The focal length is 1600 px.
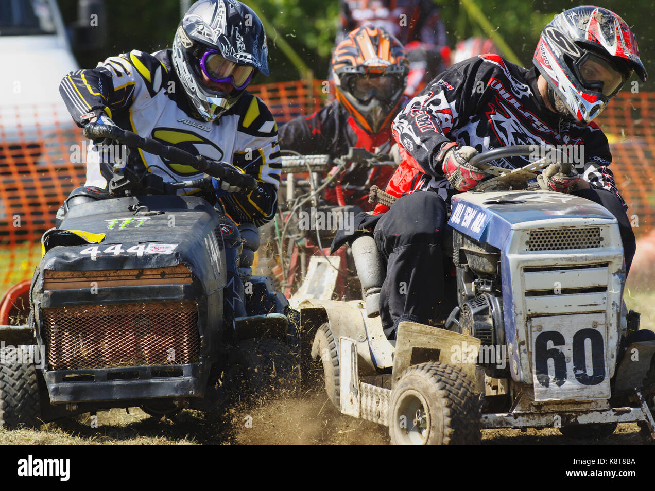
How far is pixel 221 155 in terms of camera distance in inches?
376

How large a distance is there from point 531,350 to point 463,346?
1.02ft

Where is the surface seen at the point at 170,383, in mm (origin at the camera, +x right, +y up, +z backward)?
(-686, -605, -7000)

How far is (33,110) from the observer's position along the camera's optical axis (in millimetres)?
21263

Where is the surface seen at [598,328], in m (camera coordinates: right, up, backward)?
(1.04, -0.32, -6.17)

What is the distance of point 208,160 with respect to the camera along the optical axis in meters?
8.19

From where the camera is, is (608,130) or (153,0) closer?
(608,130)

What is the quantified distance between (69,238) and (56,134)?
13749 mm

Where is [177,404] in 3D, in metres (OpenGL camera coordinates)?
(-0.68, -0.72, -7.28)

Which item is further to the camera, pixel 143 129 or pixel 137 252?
pixel 143 129

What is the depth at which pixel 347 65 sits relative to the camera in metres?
16.0

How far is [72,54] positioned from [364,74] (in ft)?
28.2

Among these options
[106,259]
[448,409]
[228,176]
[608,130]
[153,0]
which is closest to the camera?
[448,409]

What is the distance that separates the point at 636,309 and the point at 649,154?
23.5 feet

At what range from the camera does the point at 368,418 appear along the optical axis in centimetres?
726

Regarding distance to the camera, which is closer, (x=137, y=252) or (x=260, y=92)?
(x=137, y=252)

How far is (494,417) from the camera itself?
6114 millimetres

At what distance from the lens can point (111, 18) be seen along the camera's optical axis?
36059 millimetres

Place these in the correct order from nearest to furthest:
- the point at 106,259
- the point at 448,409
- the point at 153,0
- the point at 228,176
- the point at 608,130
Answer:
the point at 448,409 → the point at 106,259 → the point at 228,176 → the point at 608,130 → the point at 153,0

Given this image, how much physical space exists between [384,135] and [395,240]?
28.6 feet

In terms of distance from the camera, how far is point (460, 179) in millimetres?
7207

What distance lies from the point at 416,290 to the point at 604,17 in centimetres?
159

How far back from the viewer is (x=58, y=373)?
23.0 feet
